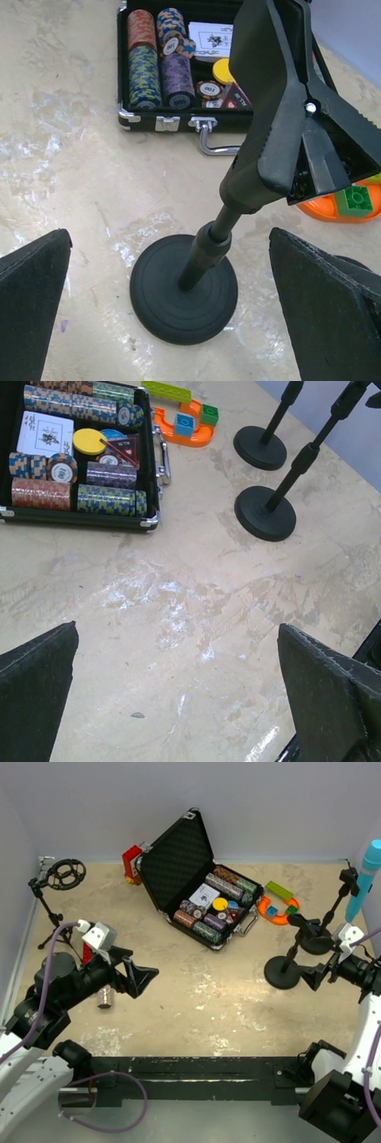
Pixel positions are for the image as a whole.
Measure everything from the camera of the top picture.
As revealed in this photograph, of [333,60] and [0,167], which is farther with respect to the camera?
[333,60]

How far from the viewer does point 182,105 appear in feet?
1.449

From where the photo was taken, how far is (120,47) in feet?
1.509

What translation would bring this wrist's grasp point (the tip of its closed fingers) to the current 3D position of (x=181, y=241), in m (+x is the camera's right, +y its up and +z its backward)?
(0.000, -0.026, -0.216)

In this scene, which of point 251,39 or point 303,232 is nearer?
point 251,39

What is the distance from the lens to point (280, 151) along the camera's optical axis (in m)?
0.108

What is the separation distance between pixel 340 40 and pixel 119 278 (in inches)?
21.18

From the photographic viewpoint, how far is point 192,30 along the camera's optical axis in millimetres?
507

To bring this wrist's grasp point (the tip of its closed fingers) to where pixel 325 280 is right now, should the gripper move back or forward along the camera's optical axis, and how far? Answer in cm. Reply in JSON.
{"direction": "back", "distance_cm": 4.3}

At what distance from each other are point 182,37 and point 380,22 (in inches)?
12.33

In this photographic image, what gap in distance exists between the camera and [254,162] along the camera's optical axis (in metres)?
0.108

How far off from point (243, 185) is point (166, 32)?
0.427m

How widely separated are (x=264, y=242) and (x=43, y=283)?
311 mm

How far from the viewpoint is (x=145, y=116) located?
40.7 cm

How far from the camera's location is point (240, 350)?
1.099 feet

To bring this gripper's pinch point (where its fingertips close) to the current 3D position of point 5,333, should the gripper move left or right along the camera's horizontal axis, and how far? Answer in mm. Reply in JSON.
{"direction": "left", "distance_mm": 39}

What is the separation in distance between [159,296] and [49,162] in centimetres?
20.2

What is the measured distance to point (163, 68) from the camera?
1.475ft

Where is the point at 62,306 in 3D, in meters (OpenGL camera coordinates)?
(-0.124, -0.112, -0.324)

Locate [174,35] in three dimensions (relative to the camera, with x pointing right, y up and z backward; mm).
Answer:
(-22, 216, -481)

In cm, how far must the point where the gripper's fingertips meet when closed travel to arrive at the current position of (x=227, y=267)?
22.3

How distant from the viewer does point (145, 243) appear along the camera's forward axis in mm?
370

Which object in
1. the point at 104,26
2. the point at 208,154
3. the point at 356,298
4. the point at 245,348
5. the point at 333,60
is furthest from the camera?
the point at 333,60

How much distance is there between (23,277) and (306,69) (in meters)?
0.111

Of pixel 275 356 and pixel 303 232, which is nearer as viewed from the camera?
pixel 275 356

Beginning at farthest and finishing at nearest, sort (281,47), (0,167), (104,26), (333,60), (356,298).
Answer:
(333,60)
(104,26)
(0,167)
(281,47)
(356,298)

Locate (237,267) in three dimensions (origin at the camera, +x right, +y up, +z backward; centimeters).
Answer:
(5.0, -8.3, -37.5)
